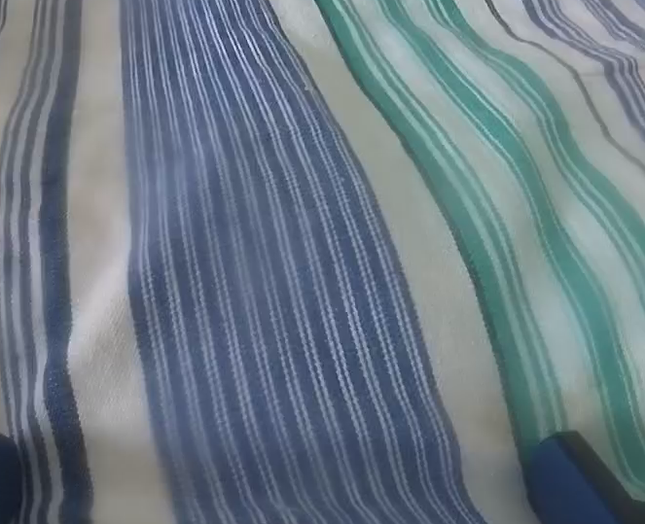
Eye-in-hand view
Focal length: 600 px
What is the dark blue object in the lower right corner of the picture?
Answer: A gripper fingertip
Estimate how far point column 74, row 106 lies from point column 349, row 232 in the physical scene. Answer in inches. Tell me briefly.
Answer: Roughly 3.3 in in a straight line.
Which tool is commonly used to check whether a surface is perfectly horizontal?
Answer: A spirit level
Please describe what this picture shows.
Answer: The picture shows a close view of a cream-coloured fabric with blue, green and grey stripes, with dark blue gripper tips visible at the lower edges.
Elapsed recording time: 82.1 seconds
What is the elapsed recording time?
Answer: 82.1 seconds
